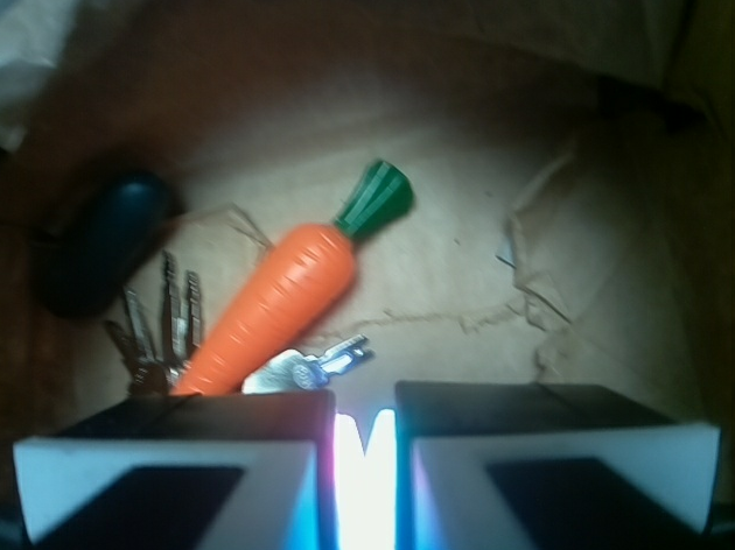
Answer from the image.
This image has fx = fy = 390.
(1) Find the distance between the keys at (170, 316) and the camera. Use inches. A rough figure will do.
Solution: 6 in
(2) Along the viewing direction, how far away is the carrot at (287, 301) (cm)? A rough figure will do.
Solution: 13 cm
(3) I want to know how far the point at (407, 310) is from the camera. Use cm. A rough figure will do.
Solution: 15 cm
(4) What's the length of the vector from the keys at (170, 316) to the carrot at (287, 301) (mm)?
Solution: 62 mm
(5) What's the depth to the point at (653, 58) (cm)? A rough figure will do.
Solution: 9 cm
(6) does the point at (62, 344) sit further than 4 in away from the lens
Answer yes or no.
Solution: yes
